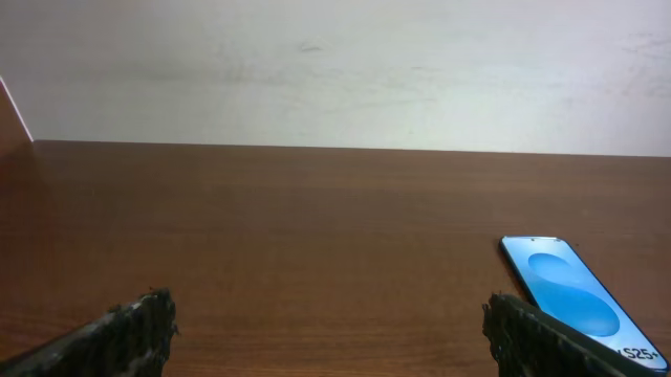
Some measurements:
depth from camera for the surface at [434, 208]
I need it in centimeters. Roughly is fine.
The depth is 46 centimeters.
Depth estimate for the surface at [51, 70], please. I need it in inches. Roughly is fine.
23 inches.
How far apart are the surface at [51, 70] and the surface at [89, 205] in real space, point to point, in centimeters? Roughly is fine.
My estimate is 30 centimeters.
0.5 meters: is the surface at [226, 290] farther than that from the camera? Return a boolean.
false
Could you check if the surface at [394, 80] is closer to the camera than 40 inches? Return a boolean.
true
